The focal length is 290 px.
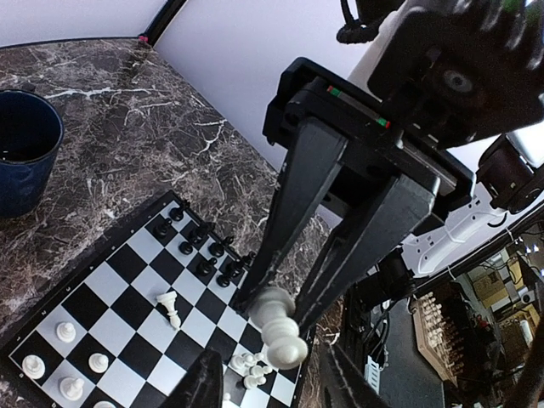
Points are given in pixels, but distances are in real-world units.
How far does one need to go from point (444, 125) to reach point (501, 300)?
3962 mm

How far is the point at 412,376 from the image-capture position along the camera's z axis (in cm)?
53.2

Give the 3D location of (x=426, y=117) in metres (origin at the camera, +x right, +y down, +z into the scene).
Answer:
(0.046, -0.025, 0.072)

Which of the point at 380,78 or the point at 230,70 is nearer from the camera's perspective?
the point at 380,78

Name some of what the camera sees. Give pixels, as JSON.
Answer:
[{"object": "dark blue mug", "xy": [21, 161]}]

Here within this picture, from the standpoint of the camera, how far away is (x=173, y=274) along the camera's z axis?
0.287 meters

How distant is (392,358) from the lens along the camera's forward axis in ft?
1.694

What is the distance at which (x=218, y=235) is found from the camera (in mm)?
396

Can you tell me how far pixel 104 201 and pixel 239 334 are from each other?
0.210 meters

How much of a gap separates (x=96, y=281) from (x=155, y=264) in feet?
0.222

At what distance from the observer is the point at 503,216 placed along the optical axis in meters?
0.314

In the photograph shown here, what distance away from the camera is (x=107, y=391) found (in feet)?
0.564

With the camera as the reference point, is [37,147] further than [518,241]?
No

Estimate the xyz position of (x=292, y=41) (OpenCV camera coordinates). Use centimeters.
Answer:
(6.1, -36.0, 57.1)

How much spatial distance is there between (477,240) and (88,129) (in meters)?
0.872

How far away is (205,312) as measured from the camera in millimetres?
287

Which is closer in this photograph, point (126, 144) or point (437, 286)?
point (126, 144)

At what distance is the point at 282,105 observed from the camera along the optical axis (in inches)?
5.12
